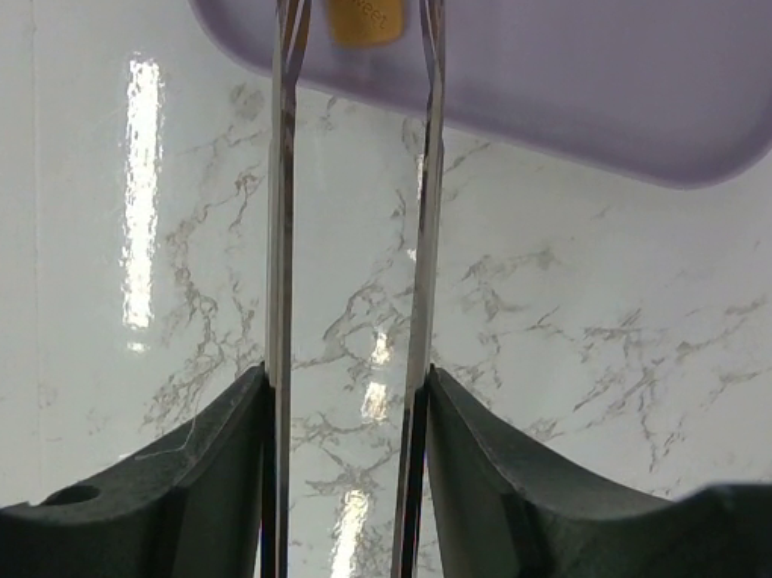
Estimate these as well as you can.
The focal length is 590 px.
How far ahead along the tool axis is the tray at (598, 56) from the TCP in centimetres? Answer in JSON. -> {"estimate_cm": 12.4}
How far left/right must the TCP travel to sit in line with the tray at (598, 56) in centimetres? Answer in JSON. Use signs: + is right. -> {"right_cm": 9.2}
